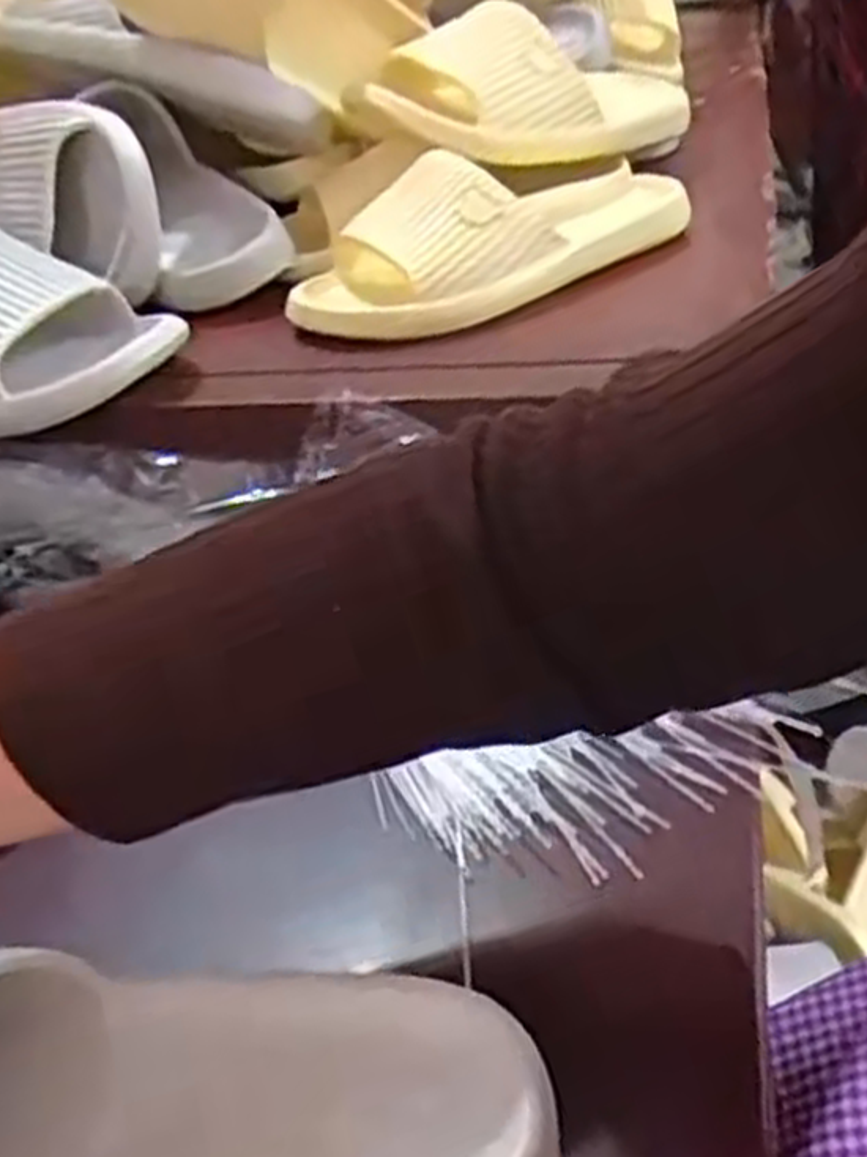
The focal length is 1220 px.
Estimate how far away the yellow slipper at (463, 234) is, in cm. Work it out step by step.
Opposite edges: (299, 329), (661, 175)
Physical size across the view ~ 22.0 cm
Size in the image = sqrt((661 - 299)**2 + (329 - 175)**2) = 393 px
Depth = focal length * physical size / size in the image = 1220 * 22.0 / 393 = 68.3 cm
